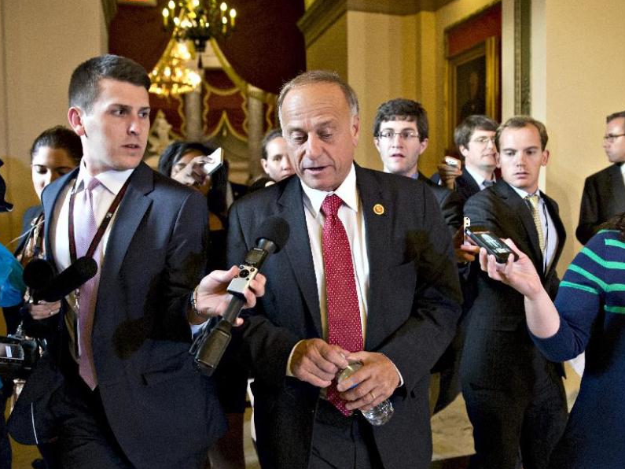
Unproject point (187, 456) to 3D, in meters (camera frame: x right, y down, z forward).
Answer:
(-0.37, 0.65, 1.78)

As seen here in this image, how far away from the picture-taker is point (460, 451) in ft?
12.2

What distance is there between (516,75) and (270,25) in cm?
507

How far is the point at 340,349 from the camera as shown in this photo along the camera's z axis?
1502mm

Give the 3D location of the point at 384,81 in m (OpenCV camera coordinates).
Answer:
(0.90, -1.91, 7.70)

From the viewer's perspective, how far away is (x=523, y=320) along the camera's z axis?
2542 millimetres

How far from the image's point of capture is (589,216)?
436 cm

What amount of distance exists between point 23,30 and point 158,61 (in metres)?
3.12

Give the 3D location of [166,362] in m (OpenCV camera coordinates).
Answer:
(-0.43, 0.37, 1.77)

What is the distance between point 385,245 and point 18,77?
206 inches

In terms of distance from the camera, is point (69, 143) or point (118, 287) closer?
point (118, 287)

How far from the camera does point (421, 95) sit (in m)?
7.67

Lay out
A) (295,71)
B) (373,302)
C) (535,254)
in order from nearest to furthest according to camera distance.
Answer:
(373,302)
(535,254)
(295,71)

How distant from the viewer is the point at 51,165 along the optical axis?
260cm

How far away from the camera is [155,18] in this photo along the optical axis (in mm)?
8904

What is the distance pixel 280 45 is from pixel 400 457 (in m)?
8.49

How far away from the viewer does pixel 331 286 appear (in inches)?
65.7

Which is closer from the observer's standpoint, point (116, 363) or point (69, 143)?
point (116, 363)

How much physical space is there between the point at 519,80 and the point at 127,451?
15.1ft

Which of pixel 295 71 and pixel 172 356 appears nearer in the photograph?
pixel 172 356

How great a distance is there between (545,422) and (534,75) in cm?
340

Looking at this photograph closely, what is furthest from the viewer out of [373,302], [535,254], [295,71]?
[295,71]

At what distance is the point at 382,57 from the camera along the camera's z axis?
769 centimetres
